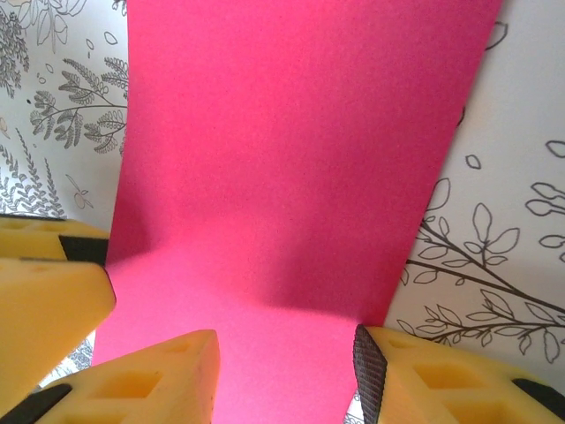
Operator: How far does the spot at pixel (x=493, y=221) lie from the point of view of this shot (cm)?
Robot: Roughly 6.7 centimeters.
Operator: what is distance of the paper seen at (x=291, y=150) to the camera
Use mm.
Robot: It's 85 millimeters away.
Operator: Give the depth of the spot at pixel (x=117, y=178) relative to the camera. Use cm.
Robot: I'd say 13.8 centimeters.
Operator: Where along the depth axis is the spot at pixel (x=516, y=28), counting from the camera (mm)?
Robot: Roughly 56 millimeters from the viewpoint.
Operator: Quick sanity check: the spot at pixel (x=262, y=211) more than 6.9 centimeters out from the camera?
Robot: Yep
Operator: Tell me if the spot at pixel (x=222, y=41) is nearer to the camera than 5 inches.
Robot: Yep
